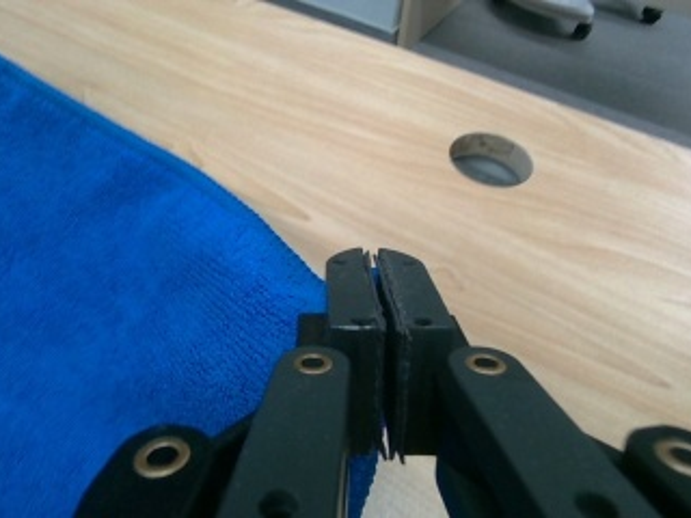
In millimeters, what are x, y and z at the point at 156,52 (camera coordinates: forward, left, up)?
(333, 137, 149)

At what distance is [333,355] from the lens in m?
0.07

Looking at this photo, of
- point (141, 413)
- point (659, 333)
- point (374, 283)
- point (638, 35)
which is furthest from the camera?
point (638, 35)

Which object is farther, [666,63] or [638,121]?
[666,63]

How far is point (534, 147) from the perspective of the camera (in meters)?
0.29

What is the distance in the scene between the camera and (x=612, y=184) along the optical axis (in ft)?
0.91

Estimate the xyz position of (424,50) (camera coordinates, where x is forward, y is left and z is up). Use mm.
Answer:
(1534, -255, 679)

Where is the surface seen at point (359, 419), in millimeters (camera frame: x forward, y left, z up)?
(82, -2, -28)

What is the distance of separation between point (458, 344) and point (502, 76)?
157.3 cm

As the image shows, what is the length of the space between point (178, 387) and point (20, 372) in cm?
6.3

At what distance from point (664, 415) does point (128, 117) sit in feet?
1.04

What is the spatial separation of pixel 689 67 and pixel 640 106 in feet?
1.14

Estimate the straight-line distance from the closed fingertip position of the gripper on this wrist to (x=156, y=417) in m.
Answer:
0.10

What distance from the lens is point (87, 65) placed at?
317mm

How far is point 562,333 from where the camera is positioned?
21.2 centimetres

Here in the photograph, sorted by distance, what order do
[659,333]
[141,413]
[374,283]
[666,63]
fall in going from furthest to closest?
[666,63]
[659,333]
[141,413]
[374,283]

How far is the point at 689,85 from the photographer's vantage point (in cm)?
150.3

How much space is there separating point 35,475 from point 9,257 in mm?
96

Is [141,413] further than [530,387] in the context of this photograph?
Yes

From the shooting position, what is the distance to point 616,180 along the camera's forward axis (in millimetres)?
281

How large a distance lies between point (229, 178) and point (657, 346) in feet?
0.74

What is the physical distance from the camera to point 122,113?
0.941 feet

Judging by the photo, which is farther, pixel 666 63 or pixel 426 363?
pixel 666 63

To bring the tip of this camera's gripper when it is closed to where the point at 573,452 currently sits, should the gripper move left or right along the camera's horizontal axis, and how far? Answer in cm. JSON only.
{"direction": "right", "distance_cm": 2.1}

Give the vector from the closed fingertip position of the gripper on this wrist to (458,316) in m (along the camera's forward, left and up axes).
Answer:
(0.101, -0.046, -0.017)

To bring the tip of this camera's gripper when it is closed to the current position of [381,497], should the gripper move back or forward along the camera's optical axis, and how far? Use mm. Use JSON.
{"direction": "forward", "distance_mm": 52}

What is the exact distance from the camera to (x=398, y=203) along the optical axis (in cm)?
25.5
